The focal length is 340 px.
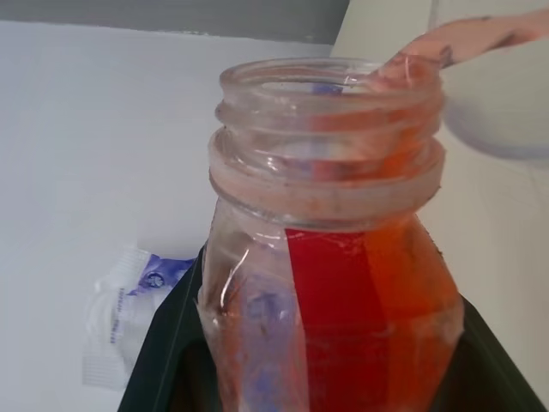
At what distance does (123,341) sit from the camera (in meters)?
0.501

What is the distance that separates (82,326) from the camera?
50.9 cm

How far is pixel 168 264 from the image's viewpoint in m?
0.516

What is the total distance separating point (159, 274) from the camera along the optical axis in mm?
514

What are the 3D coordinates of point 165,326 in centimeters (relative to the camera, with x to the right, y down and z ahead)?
(-2.1, 2.3, 6.5)

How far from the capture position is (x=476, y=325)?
71mm

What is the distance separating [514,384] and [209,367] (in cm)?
5.5

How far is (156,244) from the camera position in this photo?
21.42 inches

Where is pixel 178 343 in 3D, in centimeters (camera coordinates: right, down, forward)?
(-1.7, 2.5, 6.1)

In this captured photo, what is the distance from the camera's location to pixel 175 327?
0.064 m

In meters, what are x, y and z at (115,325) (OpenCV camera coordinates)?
(-0.242, 0.180, 0.509)

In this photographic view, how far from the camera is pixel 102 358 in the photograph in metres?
0.499

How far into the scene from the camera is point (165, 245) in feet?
1.781
